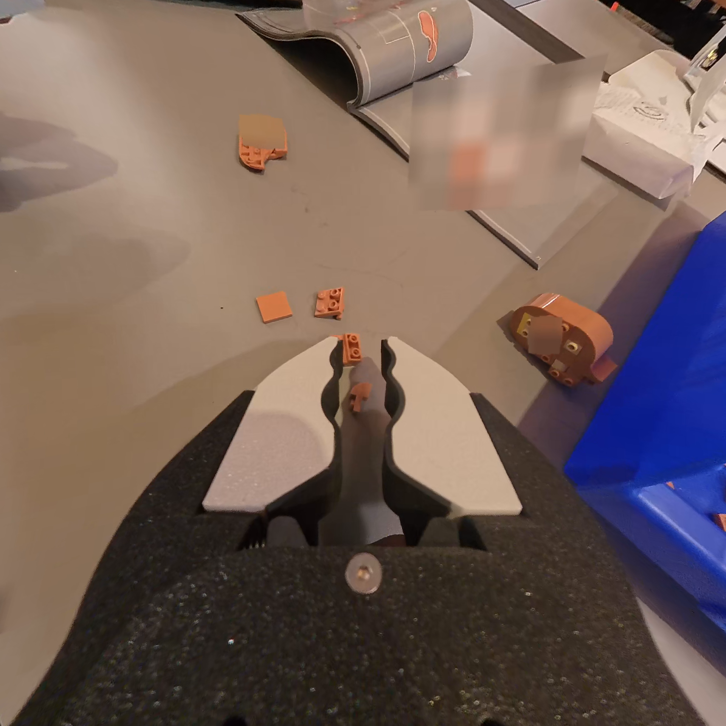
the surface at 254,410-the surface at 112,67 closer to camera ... The surface at 254,410.
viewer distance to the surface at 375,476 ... 14.8 cm.
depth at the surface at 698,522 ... 10.7 cm.
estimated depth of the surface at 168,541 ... 5.7 cm.
